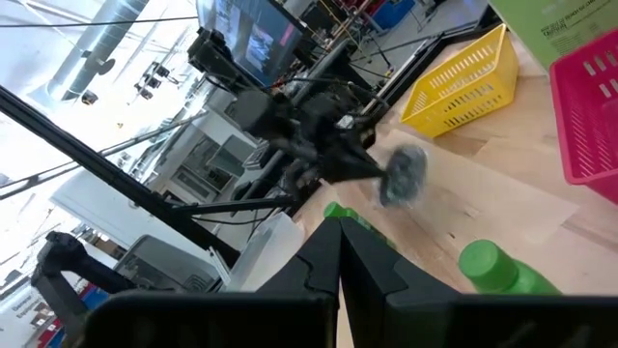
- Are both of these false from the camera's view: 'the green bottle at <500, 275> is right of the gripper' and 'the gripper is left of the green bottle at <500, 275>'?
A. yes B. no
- B
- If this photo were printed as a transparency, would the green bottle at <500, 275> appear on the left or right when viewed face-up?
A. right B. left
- A
